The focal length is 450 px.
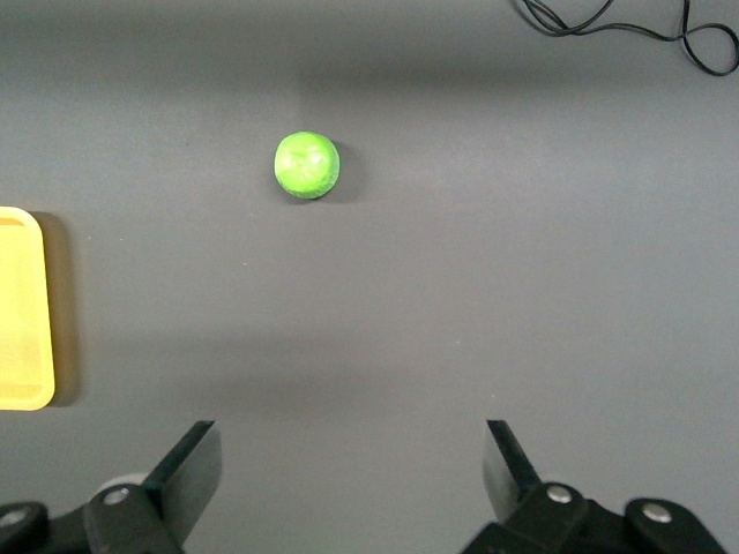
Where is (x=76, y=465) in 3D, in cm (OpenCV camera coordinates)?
(-41.1, 26.0, 61.4)

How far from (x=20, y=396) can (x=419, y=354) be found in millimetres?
530

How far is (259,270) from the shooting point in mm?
565

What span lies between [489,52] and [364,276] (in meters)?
0.30

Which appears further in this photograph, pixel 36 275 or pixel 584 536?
pixel 36 275

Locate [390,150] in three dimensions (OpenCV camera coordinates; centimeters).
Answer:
(2.2, -15.4, 53.7)

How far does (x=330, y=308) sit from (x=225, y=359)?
0.510 ft

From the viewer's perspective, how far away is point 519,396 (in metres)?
0.58

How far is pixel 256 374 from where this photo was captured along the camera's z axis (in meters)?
0.58

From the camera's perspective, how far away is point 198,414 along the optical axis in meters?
0.60

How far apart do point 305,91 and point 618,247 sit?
424mm

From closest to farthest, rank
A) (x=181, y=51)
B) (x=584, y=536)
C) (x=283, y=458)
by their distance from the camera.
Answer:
(x=584, y=536)
(x=181, y=51)
(x=283, y=458)

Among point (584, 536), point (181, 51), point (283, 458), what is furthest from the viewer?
point (283, 458)

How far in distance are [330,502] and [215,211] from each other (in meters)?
0.42

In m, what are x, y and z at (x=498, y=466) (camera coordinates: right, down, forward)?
(0.037, 0.055, 0.129)

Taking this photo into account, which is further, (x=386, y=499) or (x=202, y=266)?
(x=386, y=499)

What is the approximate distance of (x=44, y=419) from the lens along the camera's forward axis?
0.61 metres

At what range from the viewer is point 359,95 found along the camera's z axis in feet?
1.74

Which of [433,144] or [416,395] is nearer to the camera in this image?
[433,144]

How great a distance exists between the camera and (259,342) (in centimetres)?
57.9

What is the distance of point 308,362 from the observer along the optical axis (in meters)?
0.58

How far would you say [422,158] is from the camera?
537mm

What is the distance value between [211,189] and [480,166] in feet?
1.08
